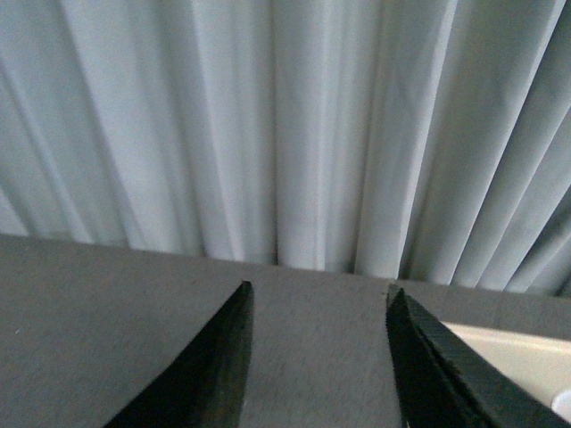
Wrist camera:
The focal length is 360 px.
<question>What's the z-distance of point x=124, y=62 from the camera?
A. 45 centimeters B. 25 centimeters</question>
<answer>A.</answer>
<question>point x=172, y=390 further from lens than point x=149, y=340
A. No B. Yes</question>
<answer>A.</answer>
<question>depth from camera for point x=539, y=299
A. 12 centimeters B. 34 centimeters C. 20 centimeters D. 55 centimeters</question>
<answer>D.</answer>
<question>Does the camera see point x=355, y=373 at a greater distance than point x=246, y=145?
A. No B. Yes</question>
<answer>A.</answer>
<question>Tell me the distance between point x=246, y=145 and point x=539, y=299.
A. 23 centimeters B. 51 centimeters C. 34 centimeters</question>
<answer>B.</answer>
